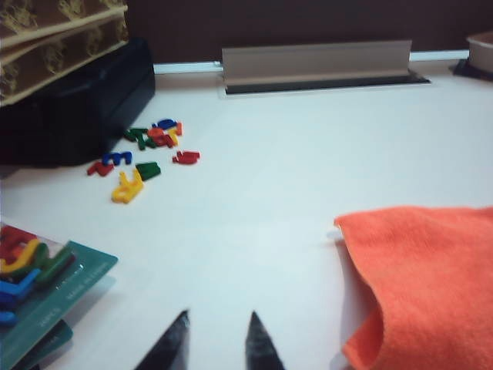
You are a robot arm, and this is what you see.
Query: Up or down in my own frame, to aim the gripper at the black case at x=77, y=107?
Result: In the gripper frame, pointing straight at the black case at x=77, y=107 requires the gripper to move down.
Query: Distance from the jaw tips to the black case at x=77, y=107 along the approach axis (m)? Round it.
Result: The remaining forward travel before the fingers are even with the black case at x=77, y=107 is 0.31 m.
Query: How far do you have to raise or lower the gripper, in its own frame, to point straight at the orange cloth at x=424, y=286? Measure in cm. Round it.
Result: The gripper's vertical error to the orange cloth at x=424, y=286, expressed in its own frame, is 7 cm down.
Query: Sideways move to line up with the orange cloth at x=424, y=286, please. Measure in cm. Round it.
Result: The TCP must translate sideways to align with the orange cloth at x=424, y=286, by 11 cm right.
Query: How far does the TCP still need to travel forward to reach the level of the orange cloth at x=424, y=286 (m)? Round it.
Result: Moving straight along its axis, the tool tip reaches the level of the orange cloth at x=424, y=286 after 0.09 m.
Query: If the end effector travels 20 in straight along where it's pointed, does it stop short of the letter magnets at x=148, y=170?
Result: No
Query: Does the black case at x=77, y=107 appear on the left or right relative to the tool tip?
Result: In this image, the black case at x=77, y=107 sits on the gripper's left.
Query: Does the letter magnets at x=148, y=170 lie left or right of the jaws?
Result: Measured against the claw, the letter magnets at x=148, y=170 lies left.
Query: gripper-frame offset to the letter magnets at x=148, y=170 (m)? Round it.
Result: Measured from the fingertips in the gripper's frame, the letter magnets at x=148, y=170 lies 0.11 m left, 0.10 m down and 0.28 m forward.
